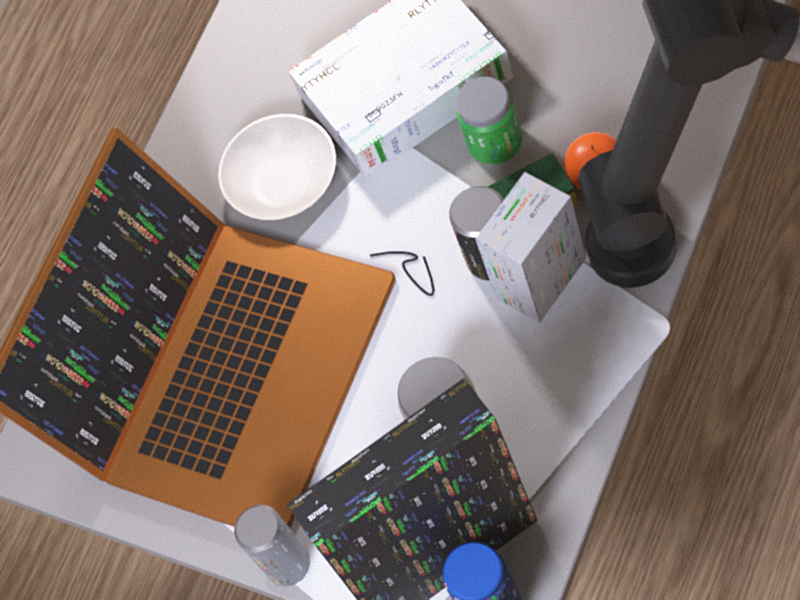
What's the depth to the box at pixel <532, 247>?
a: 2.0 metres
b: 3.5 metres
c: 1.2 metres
a: 2.0 metres

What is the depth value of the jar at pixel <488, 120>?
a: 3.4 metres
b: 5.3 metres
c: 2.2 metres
c: 2.2 metres

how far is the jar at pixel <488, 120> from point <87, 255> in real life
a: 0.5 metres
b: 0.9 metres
a: 0.5 metres

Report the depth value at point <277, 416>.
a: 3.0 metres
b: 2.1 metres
b: 2.1 metres

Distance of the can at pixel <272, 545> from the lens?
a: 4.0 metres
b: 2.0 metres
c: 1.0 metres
b: 2.0 metres

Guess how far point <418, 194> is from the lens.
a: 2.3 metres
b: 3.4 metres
a: 2.3 metres

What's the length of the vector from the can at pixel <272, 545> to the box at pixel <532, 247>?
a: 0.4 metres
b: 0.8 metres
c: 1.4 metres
a: 0.4 metres

